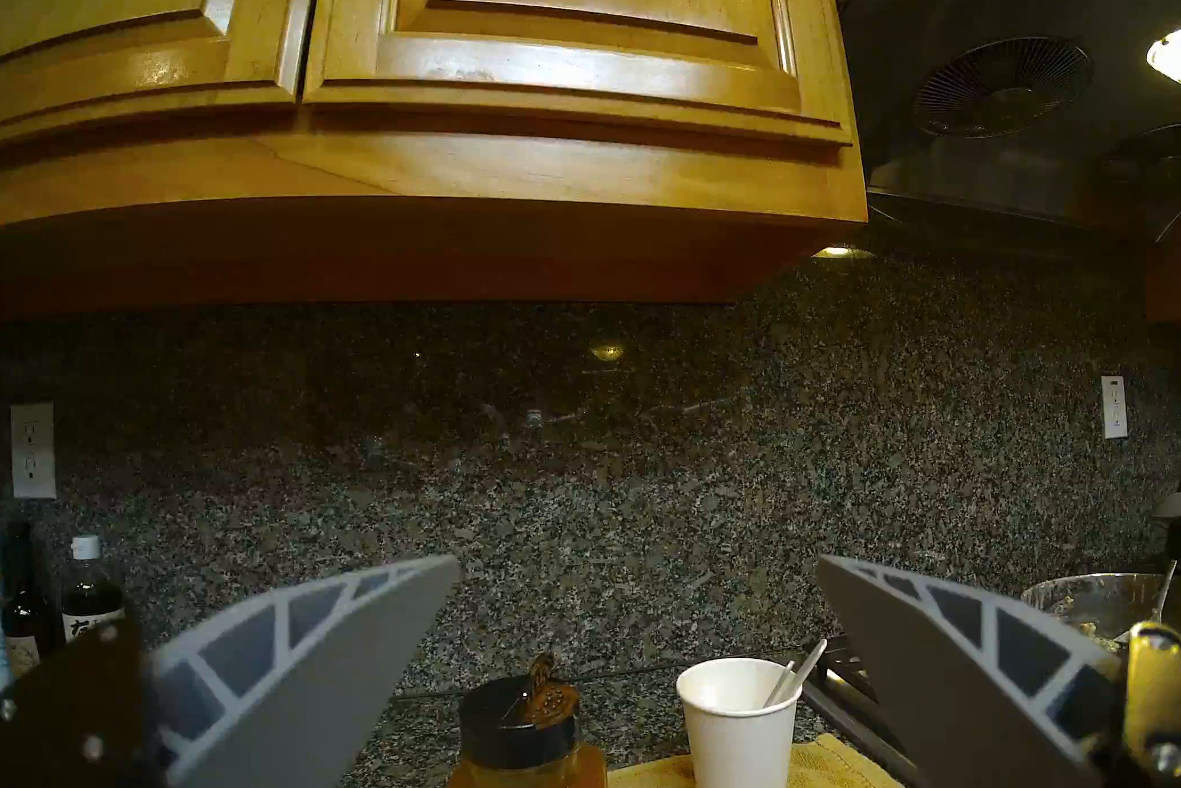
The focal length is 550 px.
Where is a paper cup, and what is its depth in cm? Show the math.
Location: (739, 736)
Endpoints: (692, 758), (791, 740)
Size in pixels = sqrt((791 - 692)^2 + (758 - 740)^2) = 101 px
Actual size ≈ 6.8 cm
Distance from the camera = focal length * actual size / size in pixels = 550 * 6.8 / 101 = 37.0 cm
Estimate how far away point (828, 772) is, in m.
0.42
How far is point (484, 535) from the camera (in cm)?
63.0
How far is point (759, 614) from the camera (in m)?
0.70
